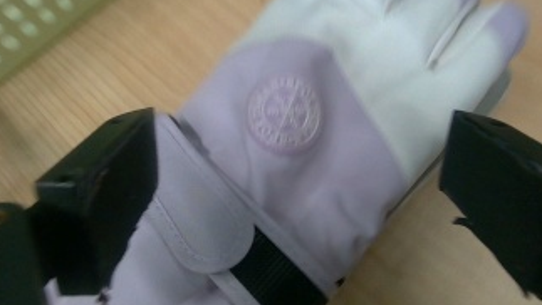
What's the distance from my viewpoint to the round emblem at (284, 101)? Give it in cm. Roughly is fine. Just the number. 13
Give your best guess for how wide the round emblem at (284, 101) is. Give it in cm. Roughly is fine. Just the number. 3
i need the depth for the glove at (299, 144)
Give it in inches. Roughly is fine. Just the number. 5
